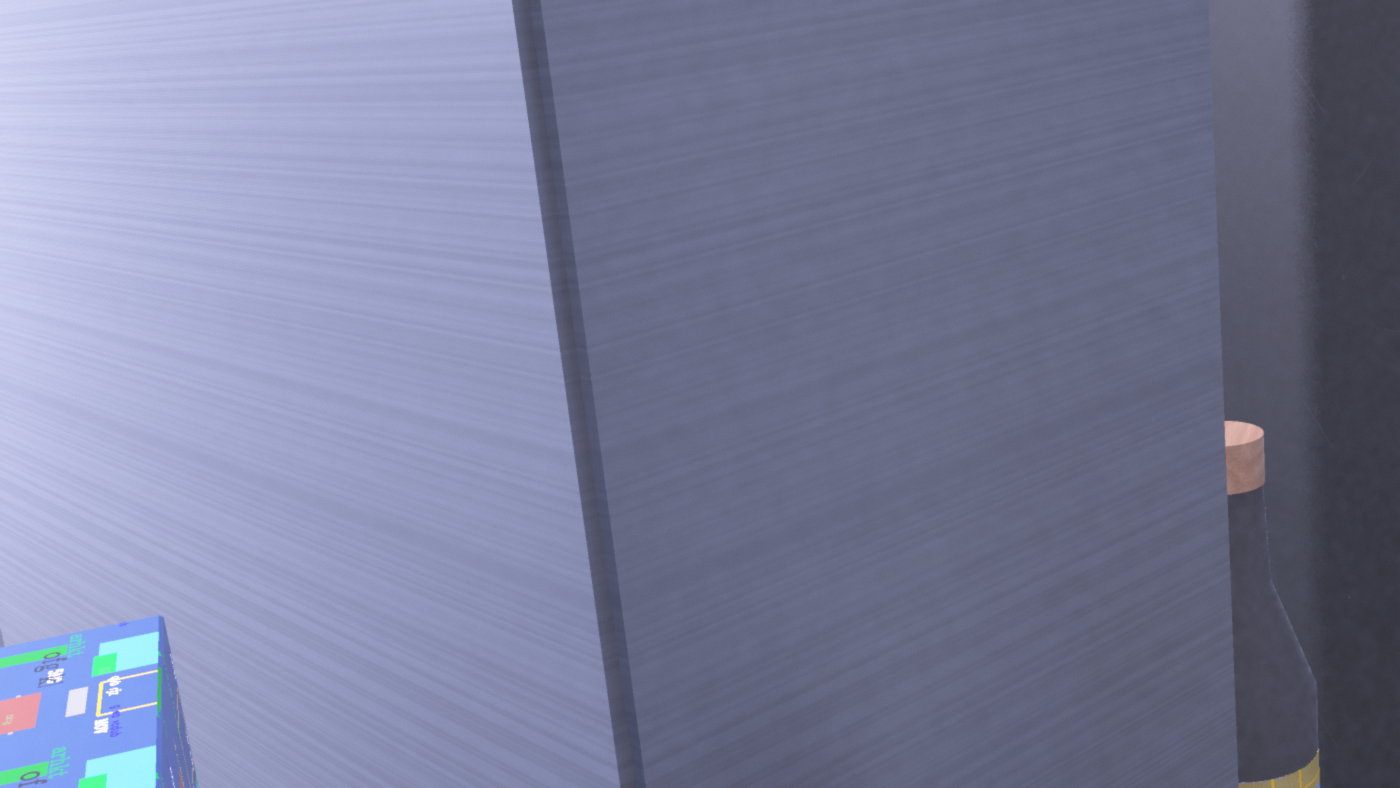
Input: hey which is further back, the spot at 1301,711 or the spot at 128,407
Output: The spot at 1301,711
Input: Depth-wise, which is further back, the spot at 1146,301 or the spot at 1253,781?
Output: The spot at 1253,781
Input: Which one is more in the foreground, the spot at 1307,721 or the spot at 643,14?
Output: The spot at 643,14
